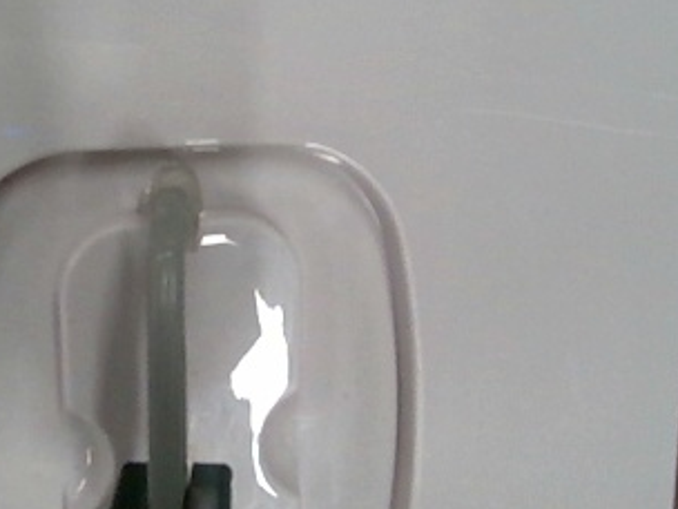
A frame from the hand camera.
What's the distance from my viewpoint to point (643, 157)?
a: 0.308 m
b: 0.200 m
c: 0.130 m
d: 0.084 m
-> b: 0.200 m
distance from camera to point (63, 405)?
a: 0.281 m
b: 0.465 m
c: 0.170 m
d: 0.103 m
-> c: 0.170 m
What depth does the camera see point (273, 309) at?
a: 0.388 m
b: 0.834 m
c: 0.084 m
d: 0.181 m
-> d: 0.181 m
